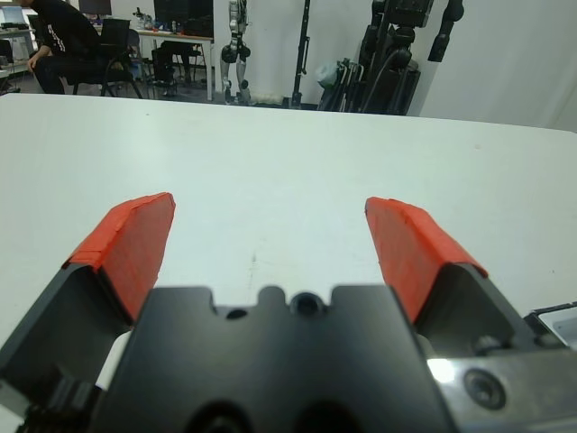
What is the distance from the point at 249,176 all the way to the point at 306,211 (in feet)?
0.300

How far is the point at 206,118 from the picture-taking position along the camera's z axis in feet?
1.623

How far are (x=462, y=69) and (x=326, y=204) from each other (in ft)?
9.425

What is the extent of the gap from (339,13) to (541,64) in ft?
6.298

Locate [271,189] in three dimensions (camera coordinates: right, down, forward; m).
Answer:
(0.001, -0.041, 0.302)

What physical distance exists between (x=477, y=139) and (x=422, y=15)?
171.5cm

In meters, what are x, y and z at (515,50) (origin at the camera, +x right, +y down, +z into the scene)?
(1.936, -1.396, 2.072)

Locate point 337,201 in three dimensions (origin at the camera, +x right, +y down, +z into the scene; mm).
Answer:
(72, -28, 296)

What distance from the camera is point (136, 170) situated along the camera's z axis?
1.009ft

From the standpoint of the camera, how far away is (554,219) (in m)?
0.316

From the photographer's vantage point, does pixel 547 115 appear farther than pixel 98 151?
Yes

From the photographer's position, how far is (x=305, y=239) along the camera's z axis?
235 mm

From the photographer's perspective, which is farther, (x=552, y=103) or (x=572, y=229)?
(x=552, y=103)

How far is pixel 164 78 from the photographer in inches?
141.11

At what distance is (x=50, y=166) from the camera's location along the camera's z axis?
0.975ft

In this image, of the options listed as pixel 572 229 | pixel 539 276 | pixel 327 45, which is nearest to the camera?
pixel 539 276

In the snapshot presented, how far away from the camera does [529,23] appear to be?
6.390 ft

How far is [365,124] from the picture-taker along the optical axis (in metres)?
0.565

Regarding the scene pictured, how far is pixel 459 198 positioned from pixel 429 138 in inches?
9.99

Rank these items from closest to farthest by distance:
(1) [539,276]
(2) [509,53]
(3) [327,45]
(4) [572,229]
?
(1) [539,276] < (4) [572,229] < (2) [509,53] < (3) [327,45]

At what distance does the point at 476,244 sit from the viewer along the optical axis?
25.6cm

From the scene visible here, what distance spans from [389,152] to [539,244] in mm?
237

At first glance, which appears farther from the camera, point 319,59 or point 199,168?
point 319,59
